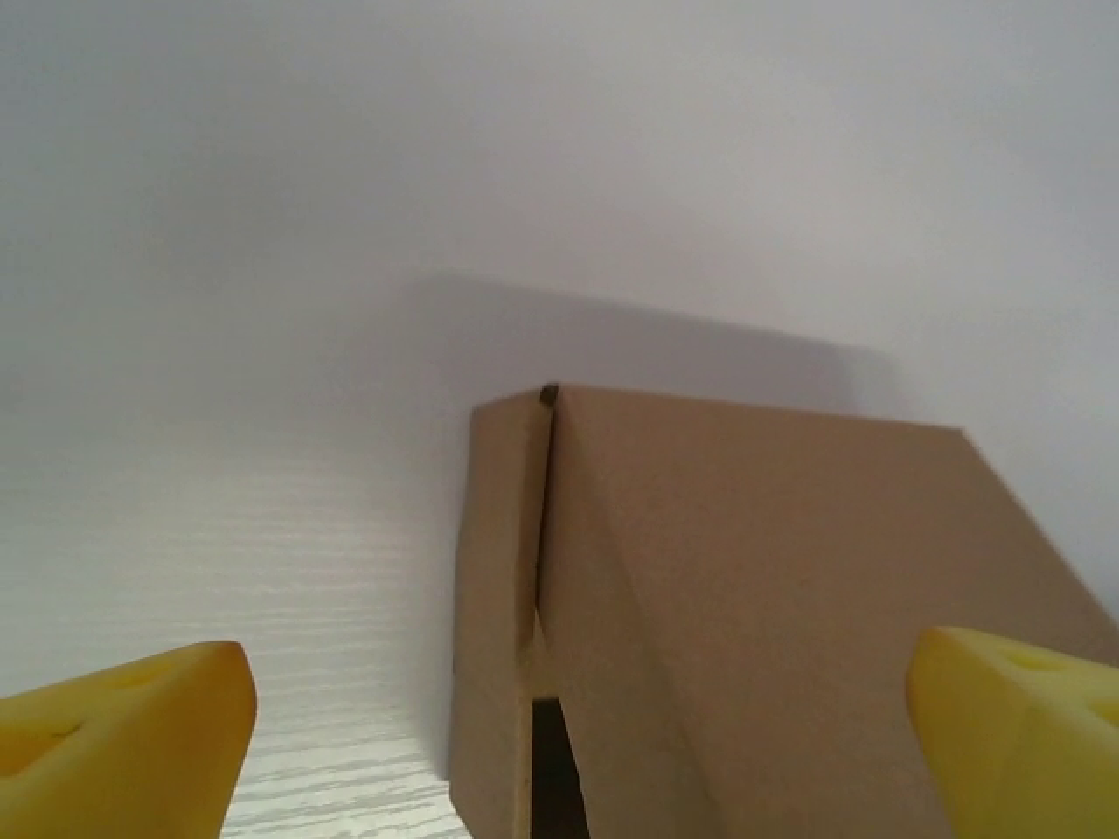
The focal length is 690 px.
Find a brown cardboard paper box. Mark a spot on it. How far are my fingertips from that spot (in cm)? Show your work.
Where the fingertips would meet: at (568, 673), depth ≈ 9.3 cm
Brown cardboard paper box: at (717, 575), depth ≈ 12.8 cm
Ahead = object depth - fingertip depth = 12.8 - 9.3 = 3.5 cm
Right of the fingertips ≈ 2.9 cm
Down from the fingertips ≈ -0.5 cm
Total distance = sqrt(ahead^2 + right^2 + down^2) = sqrt(3.5^2 + 2.9^2 + (-0.5)^2) = 4.6 cm
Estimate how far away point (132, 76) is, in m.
0.149
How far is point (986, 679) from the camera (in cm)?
7.6
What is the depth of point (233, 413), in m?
0.158
